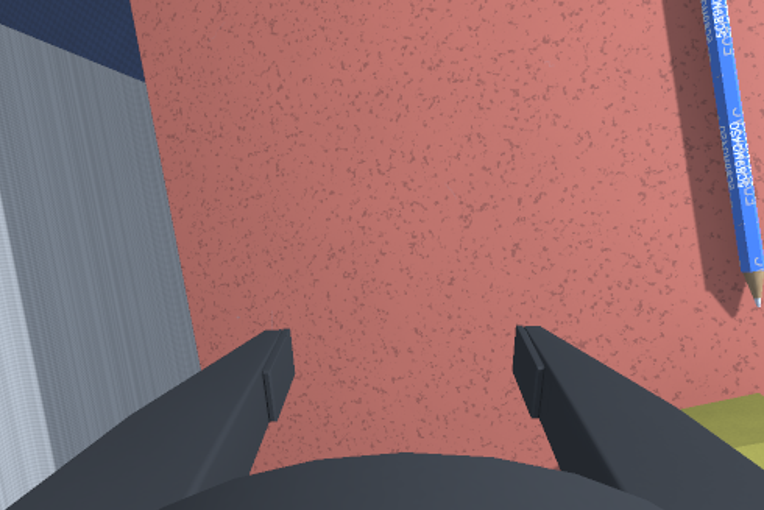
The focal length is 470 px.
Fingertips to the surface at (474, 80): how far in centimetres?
About 12.3 centimetres.
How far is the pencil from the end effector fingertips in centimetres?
Looks like 13.7 centimetres.
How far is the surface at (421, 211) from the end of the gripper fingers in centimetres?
About 9.0 centimetres from the surface at (421, 211).
